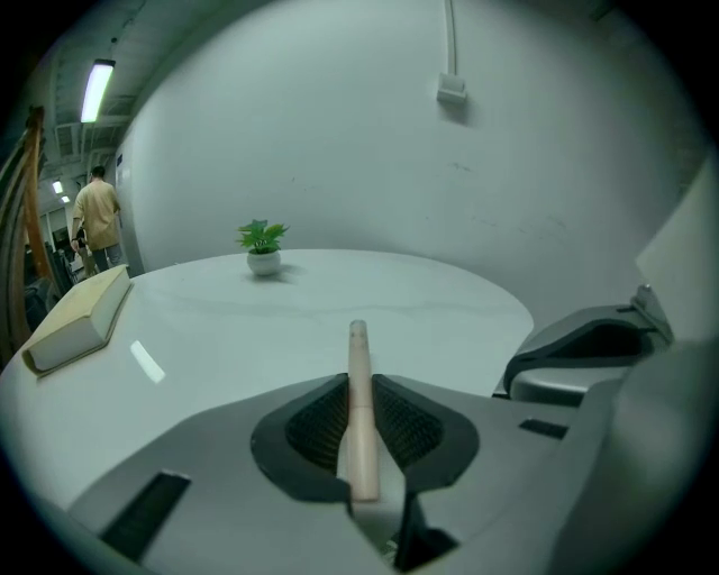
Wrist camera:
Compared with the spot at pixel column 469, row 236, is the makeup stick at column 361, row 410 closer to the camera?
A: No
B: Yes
B: Yes
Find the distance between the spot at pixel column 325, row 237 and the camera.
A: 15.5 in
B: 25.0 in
B: 25.0 in
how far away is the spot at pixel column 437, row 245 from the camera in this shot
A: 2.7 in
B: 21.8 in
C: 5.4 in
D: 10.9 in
B: 21.8 in
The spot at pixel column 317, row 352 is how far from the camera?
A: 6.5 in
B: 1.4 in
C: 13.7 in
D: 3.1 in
A: 6.5 in
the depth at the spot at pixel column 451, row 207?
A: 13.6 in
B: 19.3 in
B: 19.3 in
